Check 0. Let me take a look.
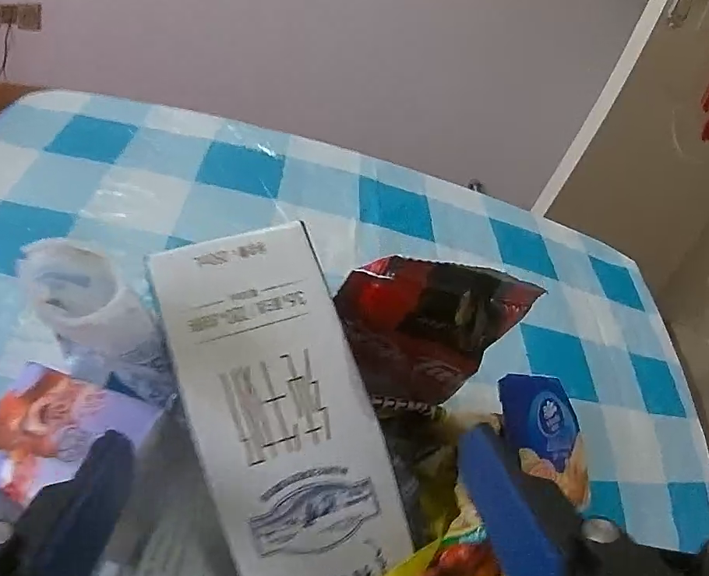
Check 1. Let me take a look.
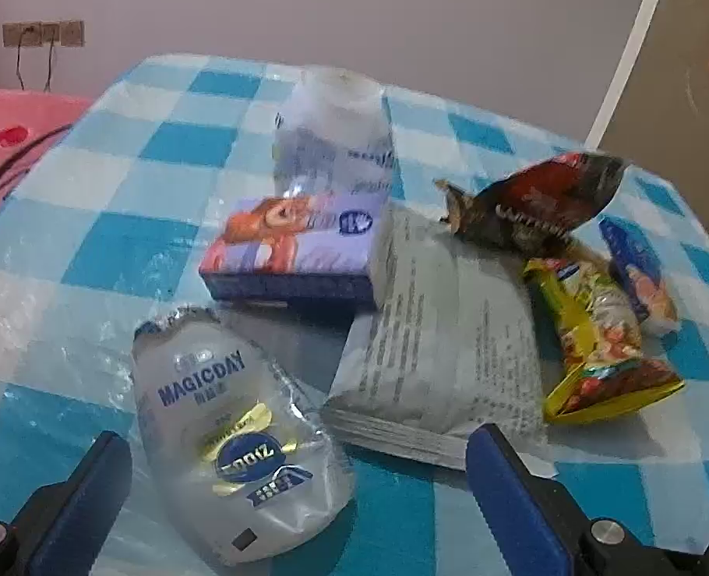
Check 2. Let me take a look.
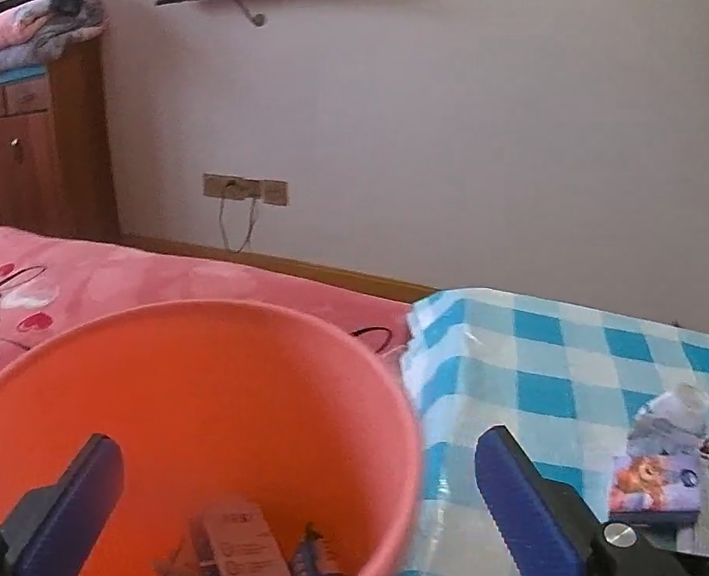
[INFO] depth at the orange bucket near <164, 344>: 26.3 cm
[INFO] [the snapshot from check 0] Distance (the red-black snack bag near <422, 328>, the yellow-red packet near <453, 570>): 7.9 cm
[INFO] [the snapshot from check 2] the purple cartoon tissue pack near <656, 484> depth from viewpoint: 26.9 cm
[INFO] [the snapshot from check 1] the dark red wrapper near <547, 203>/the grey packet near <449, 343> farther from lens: the dark red wrapper
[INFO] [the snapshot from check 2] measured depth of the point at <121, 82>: 163.1 cm
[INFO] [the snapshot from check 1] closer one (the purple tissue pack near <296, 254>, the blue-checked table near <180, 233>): the purple tissue pack
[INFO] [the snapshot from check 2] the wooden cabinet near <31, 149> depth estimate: 151.7 cm
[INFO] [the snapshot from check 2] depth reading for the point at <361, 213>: 162.9 cm
